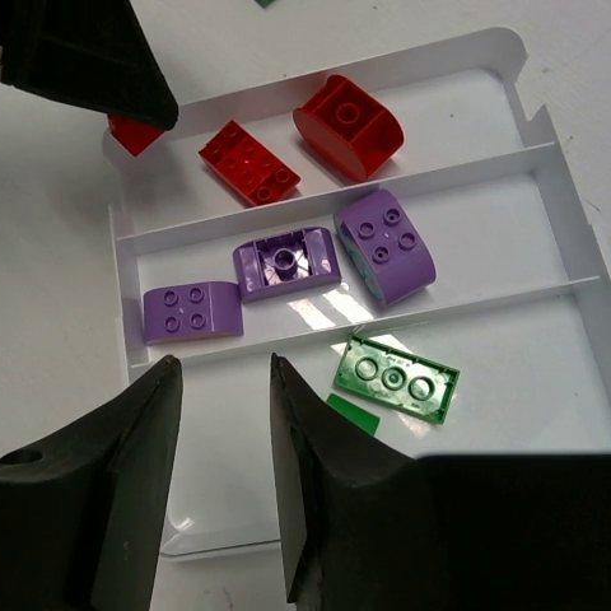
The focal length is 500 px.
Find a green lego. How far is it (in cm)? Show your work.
Pixel: (411, 385)
Edge pixels: (342, 360), (451, 399)
Size in the image = sqrt((451 - 342)^2 + (399 - 360)^2) = 116 px
Real size: about 6.4 cm
Depth = focal length * real size / size in the image = 500 * 6.4 / 116 = 27.6 cm
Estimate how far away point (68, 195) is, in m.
0.36
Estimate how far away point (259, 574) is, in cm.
28.9
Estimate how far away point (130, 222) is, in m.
0.34
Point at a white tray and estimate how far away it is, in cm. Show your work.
Pixel: (523, 311)
Edge pixels: (122, 349), (593, 233)
Size in the image = sqrt((593 - 122)^2 + (349 - 233)^2) = 485 px
Real size: about 26.5 cm
Depth = focal length * real size / size in the image = 500 * 26.5 / 485 = 27.3 cm
